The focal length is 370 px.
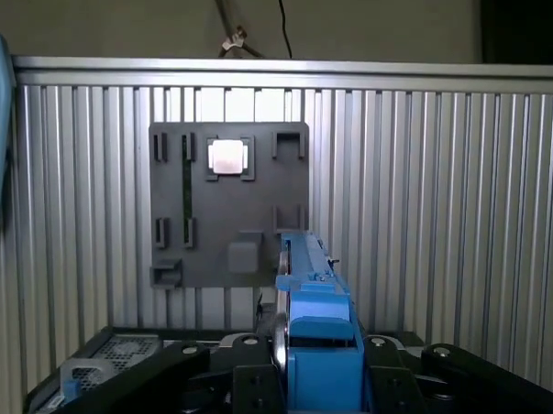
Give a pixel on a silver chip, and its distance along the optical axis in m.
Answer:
(228,155), 0.454 m

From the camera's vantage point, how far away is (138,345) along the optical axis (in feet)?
1.467

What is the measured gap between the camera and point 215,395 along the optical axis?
0.357 feet

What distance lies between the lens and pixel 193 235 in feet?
1.501

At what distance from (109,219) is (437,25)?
4.302 ft

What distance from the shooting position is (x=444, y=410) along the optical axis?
0.359 ft

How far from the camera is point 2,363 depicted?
0.481 metres

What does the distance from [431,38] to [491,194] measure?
1.017m

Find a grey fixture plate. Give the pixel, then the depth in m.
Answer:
(226, 202), 0.470 m

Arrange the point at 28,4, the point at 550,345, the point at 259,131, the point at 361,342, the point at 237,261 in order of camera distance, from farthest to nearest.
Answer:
the point at 28,4 > the point at 550,345 > the point at 259,131 > the point at 237,261 > the point at 361,342

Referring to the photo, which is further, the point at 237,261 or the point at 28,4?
the point at 28,4

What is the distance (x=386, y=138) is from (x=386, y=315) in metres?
0.238

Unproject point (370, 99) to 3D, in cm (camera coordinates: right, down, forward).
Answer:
(12.3, -14.1, 47.5)

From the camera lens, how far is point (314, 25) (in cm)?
127.4

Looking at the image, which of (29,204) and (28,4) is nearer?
(29,204)

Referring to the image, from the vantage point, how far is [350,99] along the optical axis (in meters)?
0.476

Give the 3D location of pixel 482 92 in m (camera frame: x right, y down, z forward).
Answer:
(0.274, -0.153, 0.479)

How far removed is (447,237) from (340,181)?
16.3 cm

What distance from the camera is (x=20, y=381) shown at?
0.483 metres
